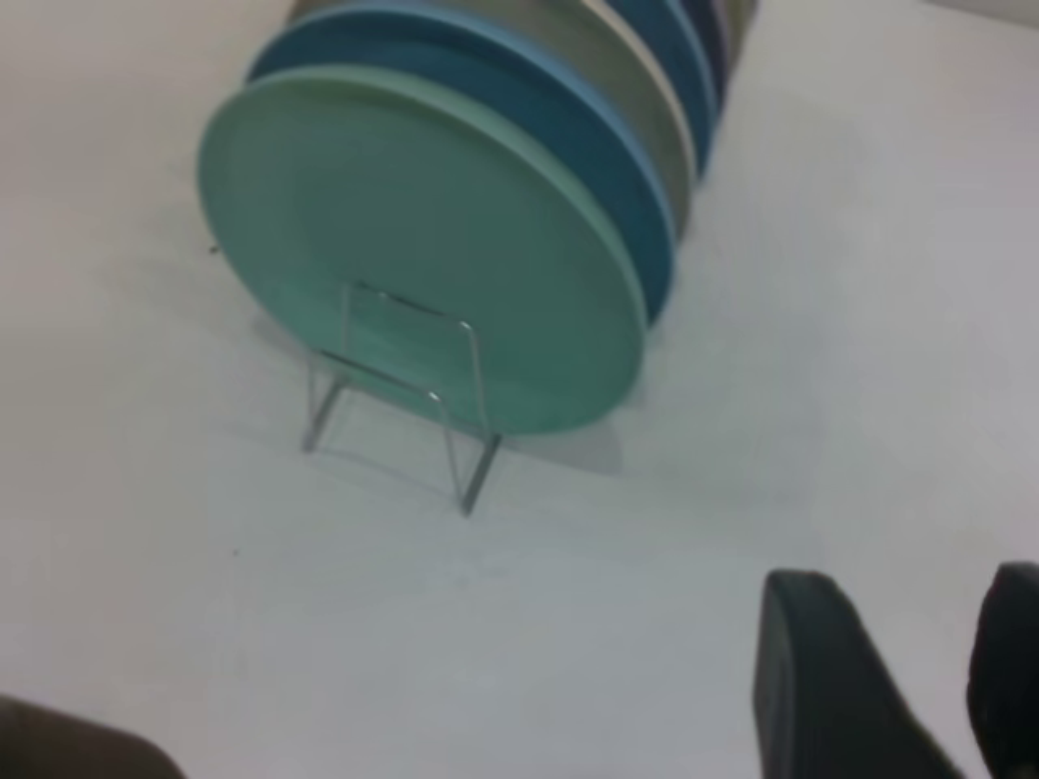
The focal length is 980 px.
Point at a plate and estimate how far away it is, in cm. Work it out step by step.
Position in the image: (348, 174)
Edge pixels: (204, 140), (643, 336)
Apparent span = sqrt((643 - 204)^2 + (336 - 140)^2) = 481 px
True span: about 18.7 cm
Depth = focal length * true span / apparent span = 980 * 18.7 / 481 = 38.1 cm
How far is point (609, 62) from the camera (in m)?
0.370
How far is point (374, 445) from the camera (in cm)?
48.8
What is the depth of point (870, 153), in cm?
59.9
